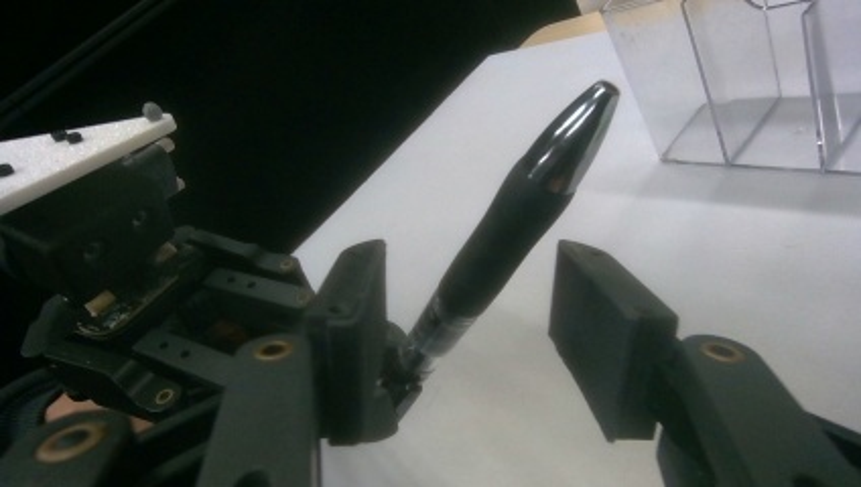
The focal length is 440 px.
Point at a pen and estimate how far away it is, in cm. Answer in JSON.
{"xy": [533, 197], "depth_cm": 7.9}
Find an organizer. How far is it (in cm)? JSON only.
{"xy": [742, 65], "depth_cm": 19.1}
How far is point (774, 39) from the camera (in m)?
0.17
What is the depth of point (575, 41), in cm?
47.5
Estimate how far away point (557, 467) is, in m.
0.18
